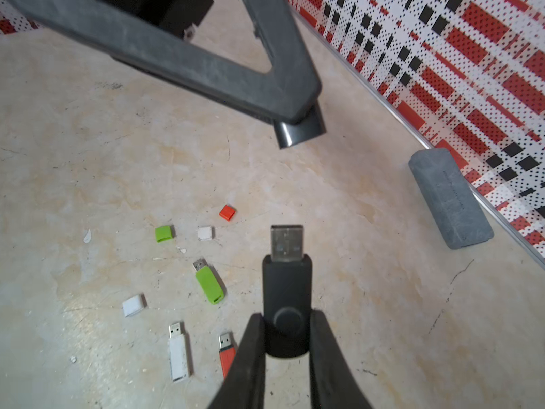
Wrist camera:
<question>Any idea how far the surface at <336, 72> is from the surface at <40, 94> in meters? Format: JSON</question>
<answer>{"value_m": 0.536}</answer>
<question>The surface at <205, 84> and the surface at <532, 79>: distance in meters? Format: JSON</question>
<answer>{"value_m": 0.490}</answer>
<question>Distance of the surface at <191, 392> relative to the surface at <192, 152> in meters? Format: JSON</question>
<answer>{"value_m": 0.294}</answer>
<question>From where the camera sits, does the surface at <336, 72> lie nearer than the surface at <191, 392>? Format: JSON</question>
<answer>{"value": false}</answer>
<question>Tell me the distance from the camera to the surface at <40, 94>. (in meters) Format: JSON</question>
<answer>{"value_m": 0.384}</answer>
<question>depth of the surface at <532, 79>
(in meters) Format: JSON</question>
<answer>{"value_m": 0.311}</answer>
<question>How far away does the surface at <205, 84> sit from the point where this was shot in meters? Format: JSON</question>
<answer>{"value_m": 0.067}</answer>
